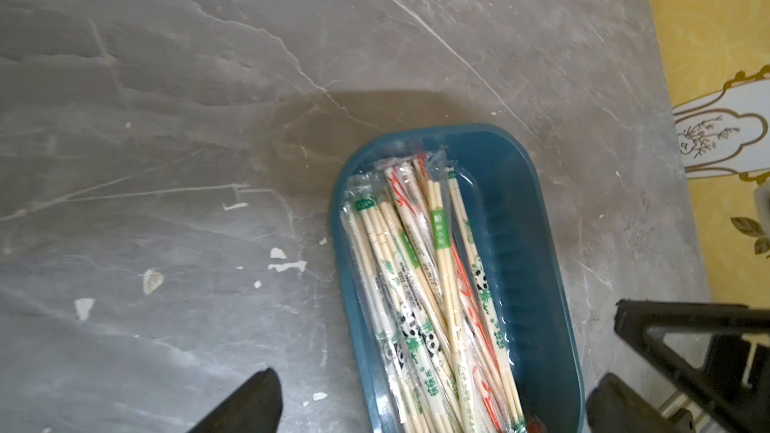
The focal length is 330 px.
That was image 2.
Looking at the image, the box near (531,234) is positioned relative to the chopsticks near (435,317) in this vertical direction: up.
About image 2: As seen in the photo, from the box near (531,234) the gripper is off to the left.
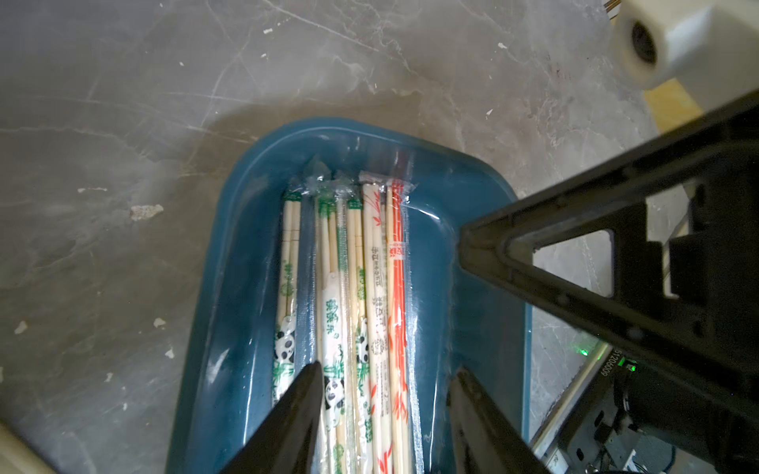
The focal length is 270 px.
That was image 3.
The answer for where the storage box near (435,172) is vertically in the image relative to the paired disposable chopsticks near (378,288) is up.
